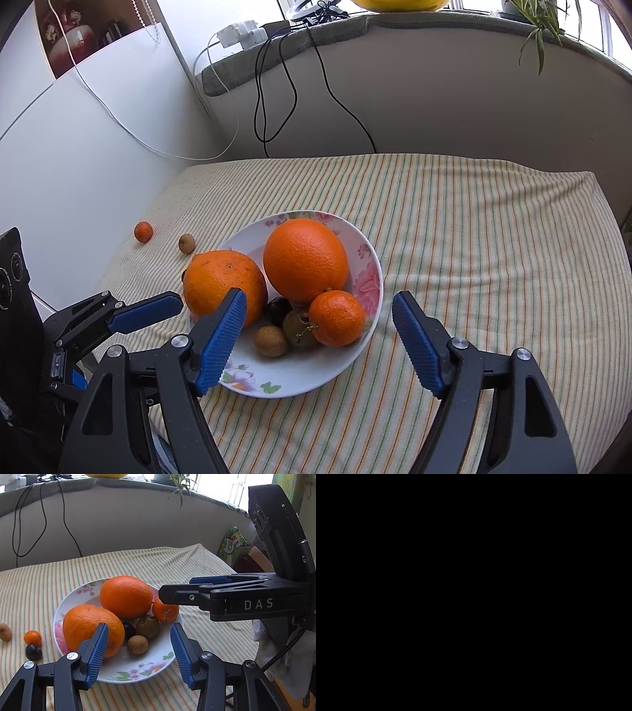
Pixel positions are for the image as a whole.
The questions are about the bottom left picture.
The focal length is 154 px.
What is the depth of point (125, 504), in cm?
45.2
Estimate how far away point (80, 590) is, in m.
0.23
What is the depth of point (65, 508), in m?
0.38
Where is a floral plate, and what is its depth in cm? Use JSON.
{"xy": [142, 672], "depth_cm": 14.6}
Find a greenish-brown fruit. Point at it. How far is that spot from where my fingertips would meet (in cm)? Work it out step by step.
Where the fingertips would meet: pixel (139, 626), depth ≈ 13.1 cm
Greenish-brown fruit: pixel (147, 626), depth ≈ 19.4 cm
Forward = object depth - fingertip depth = 19.4 - 13.1 = 6.3 cm
Right of the fingertips ≈ 1.0 cm
Down from the fingertips ≈ 1.7 cm
Total distance = √(forward² + right² + down²) = √(6.3² + 1.0² + 1.7²) = 6.6 cm
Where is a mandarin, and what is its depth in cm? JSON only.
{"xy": [165, 612], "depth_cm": 19.4}
